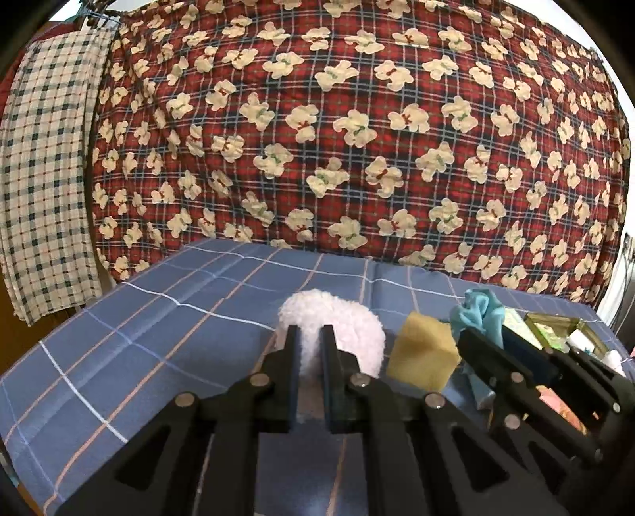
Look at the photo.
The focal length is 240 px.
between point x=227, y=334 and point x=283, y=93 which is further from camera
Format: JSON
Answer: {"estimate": "point x=283, y=93"}
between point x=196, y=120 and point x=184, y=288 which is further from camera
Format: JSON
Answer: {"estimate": "point x=196, y=120"}
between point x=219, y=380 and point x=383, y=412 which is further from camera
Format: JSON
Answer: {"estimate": "point x=219, y=380"}
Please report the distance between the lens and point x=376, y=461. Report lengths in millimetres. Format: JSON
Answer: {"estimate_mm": 44}
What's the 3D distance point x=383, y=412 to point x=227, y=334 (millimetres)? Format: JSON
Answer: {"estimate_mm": 219}
